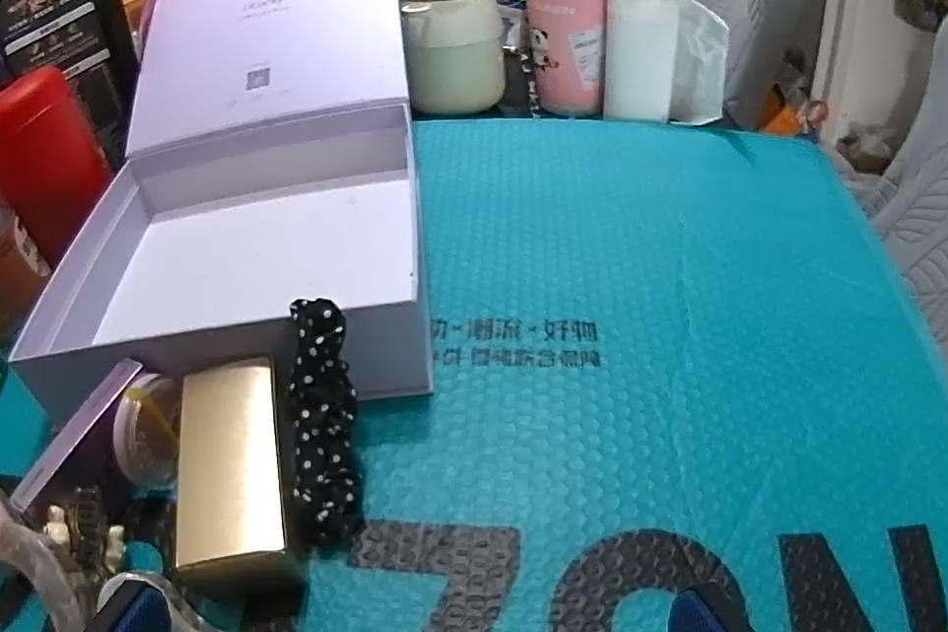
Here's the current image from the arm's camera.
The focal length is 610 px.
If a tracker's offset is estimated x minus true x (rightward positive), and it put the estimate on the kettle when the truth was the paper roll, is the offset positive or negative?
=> negative
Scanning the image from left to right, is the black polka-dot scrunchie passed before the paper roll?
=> yes
